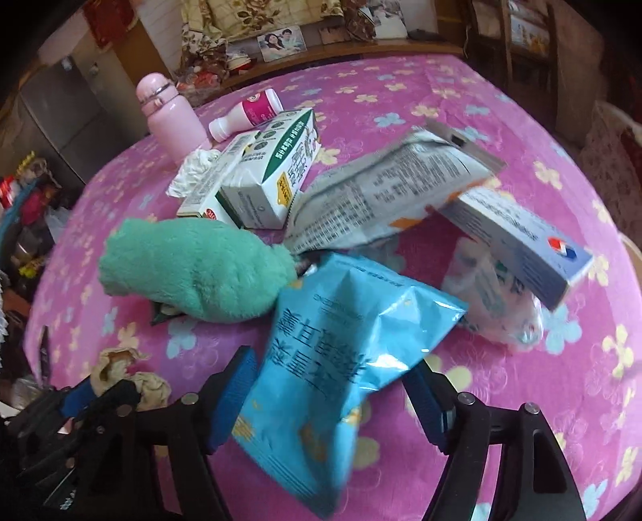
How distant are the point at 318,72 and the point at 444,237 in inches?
21.76

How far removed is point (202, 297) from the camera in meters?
0.12

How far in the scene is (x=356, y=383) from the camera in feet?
0.29

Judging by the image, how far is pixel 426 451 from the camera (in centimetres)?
9.5

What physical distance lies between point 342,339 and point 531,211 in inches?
7.19

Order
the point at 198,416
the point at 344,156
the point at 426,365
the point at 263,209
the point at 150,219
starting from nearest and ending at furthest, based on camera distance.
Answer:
the point at 198,416 → the point at 426,365 → the point at 263,209 → the point at 344,156 → the point at 150,219

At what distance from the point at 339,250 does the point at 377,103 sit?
271 millimetres

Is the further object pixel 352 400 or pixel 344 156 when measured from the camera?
pixel 344 156

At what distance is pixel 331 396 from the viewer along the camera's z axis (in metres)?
0.09

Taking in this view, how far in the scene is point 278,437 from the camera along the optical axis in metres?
0.10

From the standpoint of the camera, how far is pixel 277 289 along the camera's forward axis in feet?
0.42

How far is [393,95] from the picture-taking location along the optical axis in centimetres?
27.4

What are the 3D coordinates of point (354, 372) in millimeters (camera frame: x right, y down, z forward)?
(11, 34, 89)

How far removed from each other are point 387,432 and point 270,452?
0.06 metres

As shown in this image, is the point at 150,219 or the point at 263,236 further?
the point at 150,219

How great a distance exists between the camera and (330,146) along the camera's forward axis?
0.23 metres

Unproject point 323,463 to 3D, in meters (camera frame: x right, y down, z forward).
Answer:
(-0.001, 0.075, 0.082)
